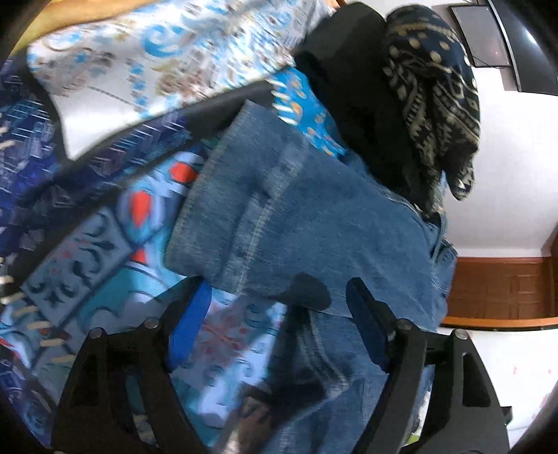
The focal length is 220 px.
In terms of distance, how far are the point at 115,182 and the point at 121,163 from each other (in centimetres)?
1.0

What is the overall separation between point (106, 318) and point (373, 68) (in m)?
0.249

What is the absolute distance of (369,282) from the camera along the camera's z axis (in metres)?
0.145

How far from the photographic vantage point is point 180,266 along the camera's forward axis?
9.8 cm

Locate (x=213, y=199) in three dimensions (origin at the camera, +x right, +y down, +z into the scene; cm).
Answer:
(-3.3, -1.3, 10.2)

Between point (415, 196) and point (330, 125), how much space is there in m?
0.145

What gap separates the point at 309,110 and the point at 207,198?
0.127 m

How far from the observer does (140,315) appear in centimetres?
8.5

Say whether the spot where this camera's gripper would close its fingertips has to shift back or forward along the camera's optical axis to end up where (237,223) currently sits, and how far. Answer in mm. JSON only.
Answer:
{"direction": "back", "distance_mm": 24}

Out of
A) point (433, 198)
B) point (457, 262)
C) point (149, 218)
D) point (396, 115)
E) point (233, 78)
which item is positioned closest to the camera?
point (149, 218)

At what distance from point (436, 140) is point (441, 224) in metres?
0.186

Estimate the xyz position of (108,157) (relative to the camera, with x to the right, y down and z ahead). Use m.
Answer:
(-0.085, -0.034, 0.077)

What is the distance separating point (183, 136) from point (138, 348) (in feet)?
0.347

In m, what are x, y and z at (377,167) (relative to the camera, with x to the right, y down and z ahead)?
(0.111, -0.067, 0.222)

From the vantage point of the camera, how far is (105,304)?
0.241 ft

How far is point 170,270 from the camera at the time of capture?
0.098m

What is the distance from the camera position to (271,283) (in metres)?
0.117

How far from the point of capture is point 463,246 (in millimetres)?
1631

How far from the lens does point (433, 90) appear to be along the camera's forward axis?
108 mm

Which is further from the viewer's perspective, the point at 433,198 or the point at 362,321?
the point at 433,198

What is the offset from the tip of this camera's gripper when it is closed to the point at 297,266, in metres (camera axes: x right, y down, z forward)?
(0.010, -0.011, -0.007)

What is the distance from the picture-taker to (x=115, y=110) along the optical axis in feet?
0.230

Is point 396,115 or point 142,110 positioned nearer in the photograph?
point 142,110

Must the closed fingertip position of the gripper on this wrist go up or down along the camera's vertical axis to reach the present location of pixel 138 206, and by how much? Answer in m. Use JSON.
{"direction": "up", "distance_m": 0.045}

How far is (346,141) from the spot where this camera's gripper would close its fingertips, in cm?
16.5

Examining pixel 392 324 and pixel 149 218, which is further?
pixel 149 218

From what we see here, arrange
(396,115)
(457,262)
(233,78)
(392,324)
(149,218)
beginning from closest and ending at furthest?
(392,324)
(149,218)
(233,78)
(396,115)
(457,262)
